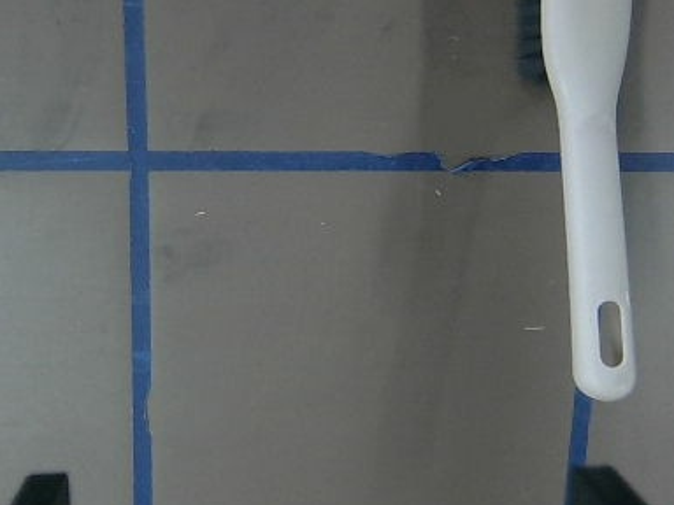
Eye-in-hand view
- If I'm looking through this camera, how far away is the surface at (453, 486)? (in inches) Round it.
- Its depth is about 18 inches.
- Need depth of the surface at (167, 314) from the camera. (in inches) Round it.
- It's about 17 inches away.
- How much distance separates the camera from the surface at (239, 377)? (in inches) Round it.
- The depth is 17 inches.
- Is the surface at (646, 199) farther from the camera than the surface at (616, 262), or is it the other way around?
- Looks like the surface at (646, 199).
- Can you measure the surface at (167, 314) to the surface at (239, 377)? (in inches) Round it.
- ~2 inches
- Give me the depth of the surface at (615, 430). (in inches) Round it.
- Maybe 19 inches.
